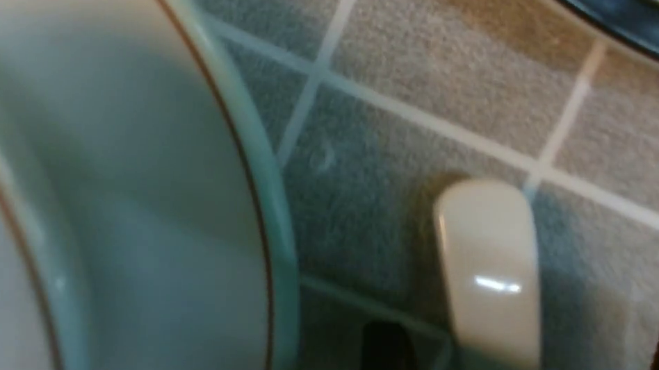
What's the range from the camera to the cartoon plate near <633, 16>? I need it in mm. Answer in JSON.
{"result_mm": 100}
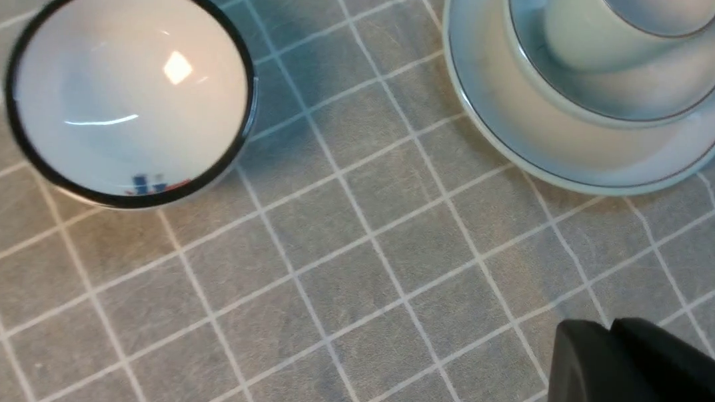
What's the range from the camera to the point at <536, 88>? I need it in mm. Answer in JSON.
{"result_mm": 309}
